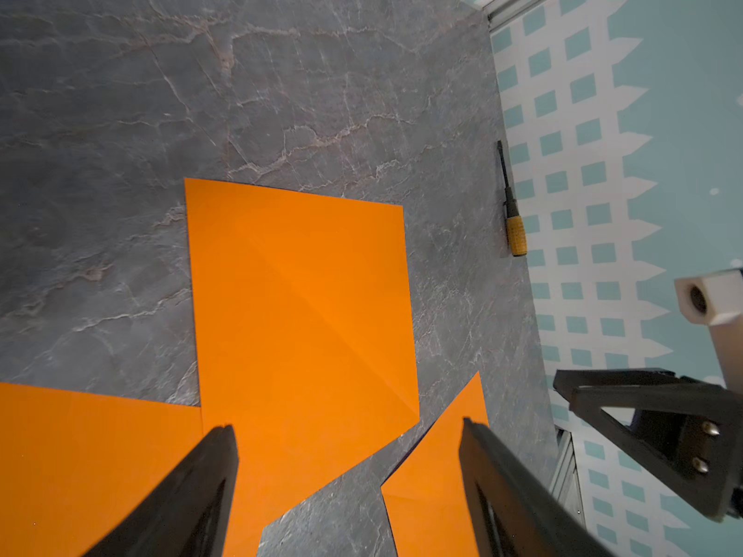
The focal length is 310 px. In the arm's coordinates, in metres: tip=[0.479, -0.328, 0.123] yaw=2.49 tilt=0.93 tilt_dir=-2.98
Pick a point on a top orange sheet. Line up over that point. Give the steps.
Top orange sheet: pixel (303, 329)
Spot straight below the gripper: (216, 392)
Error right in the picture ~ 0.057 m
Error up in the picture ~ 0.031 m
Picture right, in the arm's axes = (cos(yaw), sin(yaw)) = (cos(2.49), sin(2.49)) = (-0.795, 0.606)
Picture up, in the arm's axes = (-sin(yaw), cos(yaw)) = (-0.606, -0.795)
Move = error right * picture right + error up * picture up = 0.057 * (-0.795, 0.606) + 0.031 * (-0.606, -0.795) = (-0.064, 0.010) m
Goal = tip + move = (0.479, -0.328) + (-0.064, 0.010) = (0.415, -0.318) m
Distance to move = sqrt((-0.064)**2 + 0.010**2) = 0.065 m
Lined up to begin with (within 0.02 m)? 0.065 >= 0.02, so no
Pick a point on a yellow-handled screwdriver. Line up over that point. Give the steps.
Yellow-handled screwdriver: pixel (517, 242)
Spot straight below the gripper: (216, 392)
Error right in the picture ~ 0.416 m
Error up in the picture ~ 0.141 m
Picture right, in the arm's axes = (cos(yaw), sin(yaw)) = (cos(2.49), sin(2.49)) = (-0.795, 0.606)
Picture up, in the arm's axes = (-sin(yaw), cos(yaw)) = (-0.606, -0.795)
Move = error right * picture right + error up * picture up = 0.416 * (-0.795, 0.606) + 0.141 * (-0.606, -0.795) = (-0.416, 0.140) m
Goal = tip + move = (0.479, -0.328) + (-0.416, 0.140) = (0.063, -0.188) m
Distance to move = sqrt((-0.416)**2 + 0.140**2) = 0.439 m
Lined up to begin with (within 0.02 m)? 0.439 >= 0.02, so no
